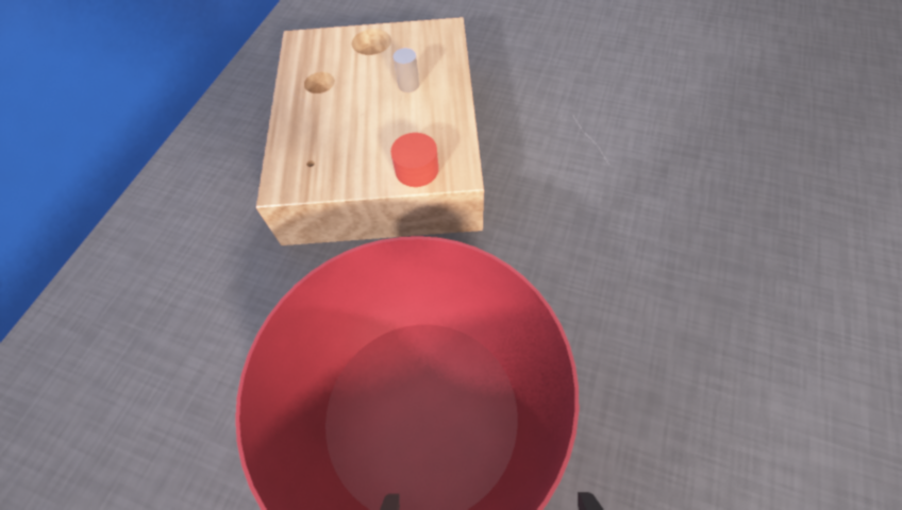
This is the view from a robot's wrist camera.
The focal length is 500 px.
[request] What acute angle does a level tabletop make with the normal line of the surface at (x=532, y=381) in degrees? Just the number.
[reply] 25
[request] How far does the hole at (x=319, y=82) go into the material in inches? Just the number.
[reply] 0.4
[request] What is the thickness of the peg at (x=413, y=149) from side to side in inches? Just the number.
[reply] 1.0
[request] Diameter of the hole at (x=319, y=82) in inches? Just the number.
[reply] 0.8
